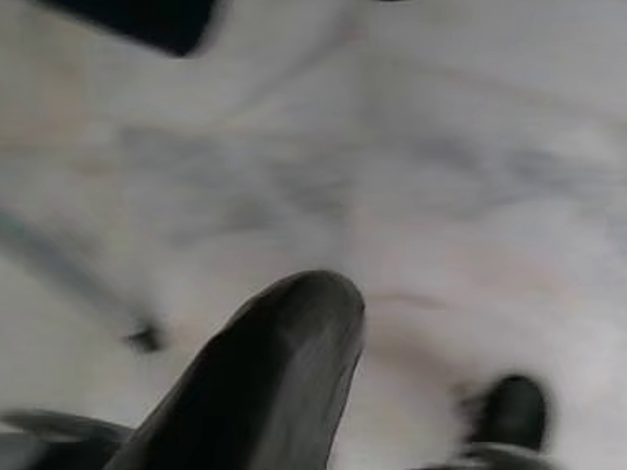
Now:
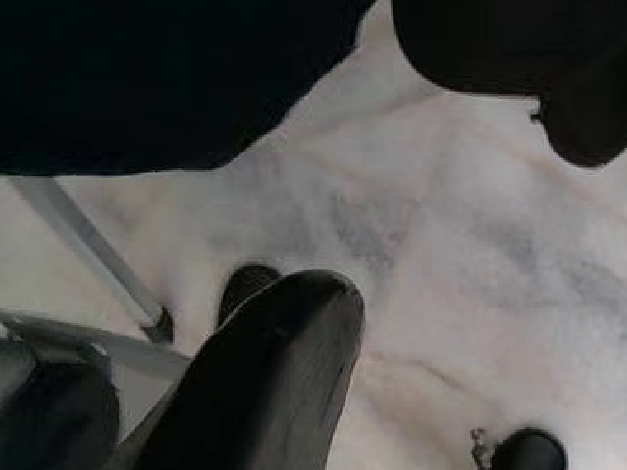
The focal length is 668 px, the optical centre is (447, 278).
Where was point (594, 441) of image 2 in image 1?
[583, 317]
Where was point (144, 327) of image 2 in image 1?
[127, 338]
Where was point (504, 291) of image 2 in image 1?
[458, 202]
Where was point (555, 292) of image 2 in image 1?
[507, 189]
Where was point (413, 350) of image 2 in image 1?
[389, 284]
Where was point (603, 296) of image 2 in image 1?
[553, 179]
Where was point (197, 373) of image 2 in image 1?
on the gripper
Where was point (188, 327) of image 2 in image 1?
[174, 326]
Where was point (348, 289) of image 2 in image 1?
on the gripper
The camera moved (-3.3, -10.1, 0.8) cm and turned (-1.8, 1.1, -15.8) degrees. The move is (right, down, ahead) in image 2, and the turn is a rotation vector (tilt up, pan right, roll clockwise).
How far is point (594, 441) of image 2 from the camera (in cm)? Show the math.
Match in image 1: (583, 317)
Lens distortion: small
Without the rotation = (583, 317) rotated by (1.8, -1.1, 15.8) degrees = (557, 330)
Shift in y = 330 - 441 = -111 px
Pixels from centre = 330 - 278 = 52 px
Depth = (focal length * move down - pixels from centre * move ahead) / shift = (668 * (-10.1) - 52 * 0.8) / (-111) = (-6746.8 - 41.6) / (-111) = -6788.4 / (-111) = 61.2 cm
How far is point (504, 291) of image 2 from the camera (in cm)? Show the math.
Match in image 1: (458, 202)
Lens distortion: small
Without the rotation = (458, 202) rotated by (1.8, -1.1, 15.8) degrees = (469, 185)
Shift in y = 185 - 291 = -106 px
Pixels from centre = 185 - 278 = -93 px
Depth = (focal length * move down - pixels from centre * move ahead) / shift = (668 * (-10.1) - (-93) * 0.8) / (-106) = (-6746.8 - (-74.4)) / (-106) = -6672.4 / (-106) = 62.9 cm
